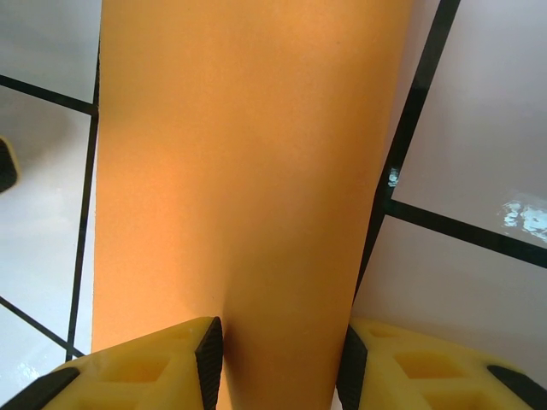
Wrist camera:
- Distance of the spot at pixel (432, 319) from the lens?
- I'd say 3.2in.
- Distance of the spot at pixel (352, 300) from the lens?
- I'd say 3.4in.
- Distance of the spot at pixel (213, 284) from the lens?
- I'd say 3.9in.
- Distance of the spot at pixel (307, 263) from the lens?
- I'd say 3.3in.
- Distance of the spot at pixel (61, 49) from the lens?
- I'd say 4.7in.
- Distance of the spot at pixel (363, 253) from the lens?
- I'd say 3.4in.
